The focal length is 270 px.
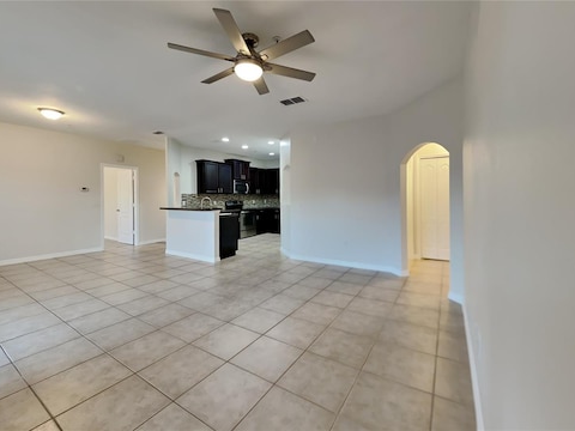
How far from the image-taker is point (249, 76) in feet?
7.82

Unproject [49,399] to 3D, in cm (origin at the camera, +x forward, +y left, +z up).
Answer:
(172, 154, -119)

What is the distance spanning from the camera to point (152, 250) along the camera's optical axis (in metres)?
6.46

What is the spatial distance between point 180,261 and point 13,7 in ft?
13.7

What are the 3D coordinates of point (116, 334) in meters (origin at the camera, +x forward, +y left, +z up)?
(2.50, 1.60, -1.12)

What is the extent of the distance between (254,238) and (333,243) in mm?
3691

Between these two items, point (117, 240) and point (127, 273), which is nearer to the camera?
point (127, 273)

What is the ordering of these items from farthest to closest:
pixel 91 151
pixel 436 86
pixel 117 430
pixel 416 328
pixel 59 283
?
pixel 91 151
pixel 59 283
pixel 436 86
pixel 416 328
pixel 117 430

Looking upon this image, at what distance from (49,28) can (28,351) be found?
107 inches

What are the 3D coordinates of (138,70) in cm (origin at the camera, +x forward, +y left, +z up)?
(289, 162, 159)

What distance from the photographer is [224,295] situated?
352 centimetres

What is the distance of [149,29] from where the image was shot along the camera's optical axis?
2235 mm

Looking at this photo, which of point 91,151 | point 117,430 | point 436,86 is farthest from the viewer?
point 91,151

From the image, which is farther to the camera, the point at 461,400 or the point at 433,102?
the point at 433,102

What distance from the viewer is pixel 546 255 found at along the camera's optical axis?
0.61m

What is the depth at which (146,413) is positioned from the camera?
161cm

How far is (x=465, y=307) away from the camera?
9.03 ft

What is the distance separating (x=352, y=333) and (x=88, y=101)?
462 cm

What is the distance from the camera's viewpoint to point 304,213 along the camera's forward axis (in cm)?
527

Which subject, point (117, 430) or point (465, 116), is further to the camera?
point (465, 116)

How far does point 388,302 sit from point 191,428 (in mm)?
2456

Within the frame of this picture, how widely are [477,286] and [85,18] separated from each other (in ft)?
11.7

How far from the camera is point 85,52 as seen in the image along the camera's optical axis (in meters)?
2.57
